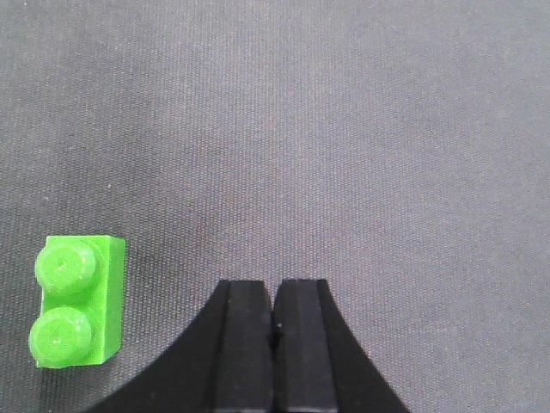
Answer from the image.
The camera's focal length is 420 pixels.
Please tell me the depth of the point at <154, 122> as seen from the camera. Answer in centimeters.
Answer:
I'd say 26.1cm.
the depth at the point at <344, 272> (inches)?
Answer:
Roughly 10.3in.
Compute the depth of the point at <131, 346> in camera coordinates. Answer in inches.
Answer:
Maybe 9.5in.
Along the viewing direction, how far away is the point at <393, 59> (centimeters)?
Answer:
29.0cm or so.
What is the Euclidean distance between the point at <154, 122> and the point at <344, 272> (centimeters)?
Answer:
Estimated: 14.8cm.
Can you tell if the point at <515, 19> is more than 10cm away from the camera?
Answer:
Yes
